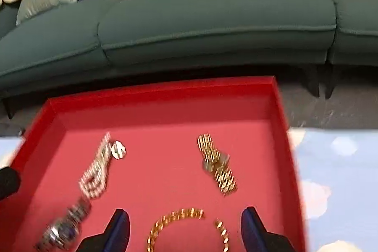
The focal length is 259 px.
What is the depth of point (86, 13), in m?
0.784
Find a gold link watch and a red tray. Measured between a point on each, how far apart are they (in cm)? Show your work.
Gold link watch: pixel (217, 164), depth ≈ 21.3 cm
Red tray: pixel (158, 91), depth ≈ 23.7 cm
Difference across the image ≈ 8.4 cm
Depth difference = 23.7 − 21.3 = 2.4 cm
Straight-line distance = √(difference across the image² + depth difference²) = √(8.4² + 2.4²) = 8.7 cm
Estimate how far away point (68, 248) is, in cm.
18.4
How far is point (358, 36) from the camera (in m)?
0.551
